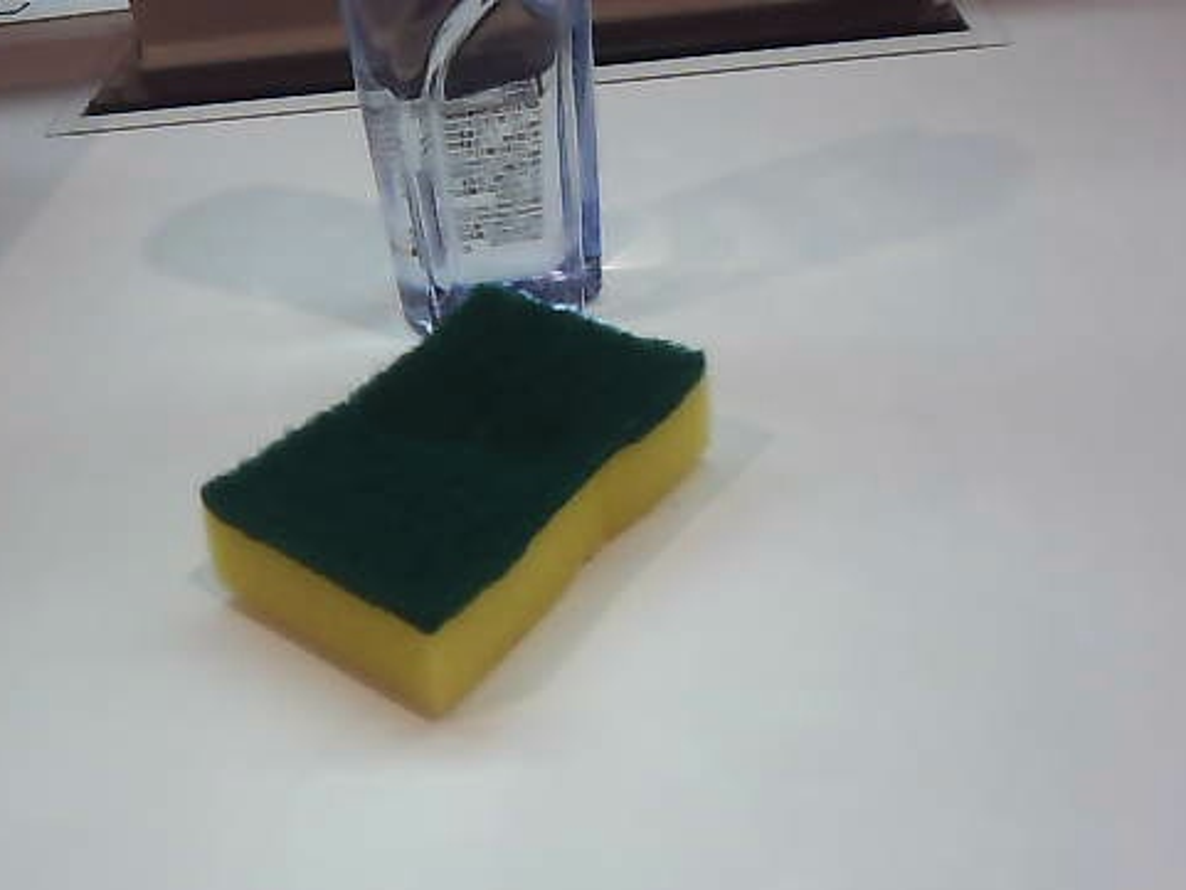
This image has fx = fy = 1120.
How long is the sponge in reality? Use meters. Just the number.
0.108
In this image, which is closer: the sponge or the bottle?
sponge
